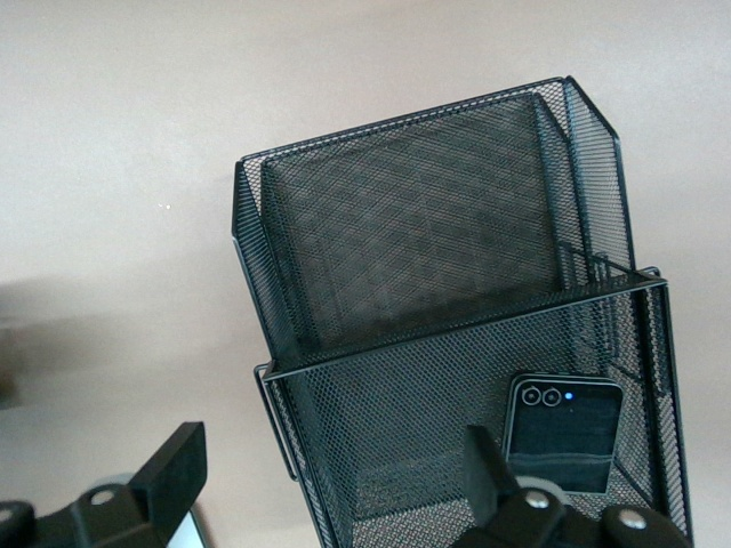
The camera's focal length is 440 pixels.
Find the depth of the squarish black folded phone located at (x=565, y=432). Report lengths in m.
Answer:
That's 0.291 meters.
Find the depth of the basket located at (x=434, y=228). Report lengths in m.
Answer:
That's 0.401 meters.
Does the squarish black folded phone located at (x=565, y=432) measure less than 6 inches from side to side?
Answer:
Yes
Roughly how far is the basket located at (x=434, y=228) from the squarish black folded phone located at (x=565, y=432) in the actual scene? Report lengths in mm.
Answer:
roughly 196 millimeters
